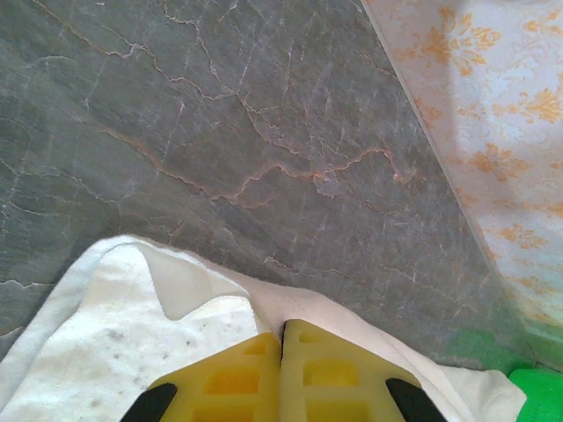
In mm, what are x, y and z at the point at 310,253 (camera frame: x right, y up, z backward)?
(24, -31, -253)

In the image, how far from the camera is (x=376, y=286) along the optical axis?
0.314 m

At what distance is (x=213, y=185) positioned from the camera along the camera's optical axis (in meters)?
0.196

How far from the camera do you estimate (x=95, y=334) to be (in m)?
0.169

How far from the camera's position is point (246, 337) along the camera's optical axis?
8.98 inches

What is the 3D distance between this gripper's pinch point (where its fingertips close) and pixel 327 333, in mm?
16

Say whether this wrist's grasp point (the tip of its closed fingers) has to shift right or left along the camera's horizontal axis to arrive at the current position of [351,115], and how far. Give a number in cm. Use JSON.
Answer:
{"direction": "right", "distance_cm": 5.3}

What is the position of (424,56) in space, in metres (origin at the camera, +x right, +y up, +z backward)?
(0.119, 0.126, -0.278)

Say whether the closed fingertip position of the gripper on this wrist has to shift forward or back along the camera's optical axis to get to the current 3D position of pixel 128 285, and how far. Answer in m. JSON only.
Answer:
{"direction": "forward", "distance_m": 0.080}

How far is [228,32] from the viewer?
7.26 inches

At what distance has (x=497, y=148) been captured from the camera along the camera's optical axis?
1.051ft

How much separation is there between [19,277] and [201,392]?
0.130 m

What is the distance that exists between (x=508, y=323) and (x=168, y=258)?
24.52 inches

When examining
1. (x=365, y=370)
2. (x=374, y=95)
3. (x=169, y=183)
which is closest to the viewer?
(x=365, y=370)

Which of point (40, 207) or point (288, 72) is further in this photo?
point (288, 72)

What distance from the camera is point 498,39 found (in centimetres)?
23.6

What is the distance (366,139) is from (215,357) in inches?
9.03

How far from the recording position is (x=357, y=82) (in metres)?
0.251

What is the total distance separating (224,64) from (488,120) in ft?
0.785

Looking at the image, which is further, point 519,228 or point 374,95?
point 519,228

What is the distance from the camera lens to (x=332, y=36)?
0.228m

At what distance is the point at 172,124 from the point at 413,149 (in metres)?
0.221

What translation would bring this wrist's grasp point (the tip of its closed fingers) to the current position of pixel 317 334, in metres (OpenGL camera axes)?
(0.008, 0.005, 0.011)

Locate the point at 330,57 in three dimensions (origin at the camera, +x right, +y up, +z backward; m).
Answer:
(0.036, 0.103, -0.231)

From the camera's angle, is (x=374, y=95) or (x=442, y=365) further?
(x=442, y=365)

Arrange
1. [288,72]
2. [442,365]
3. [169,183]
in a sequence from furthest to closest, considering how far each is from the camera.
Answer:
[442,365]
[288,72]
[169,183]

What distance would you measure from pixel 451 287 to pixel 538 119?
0.716 ft
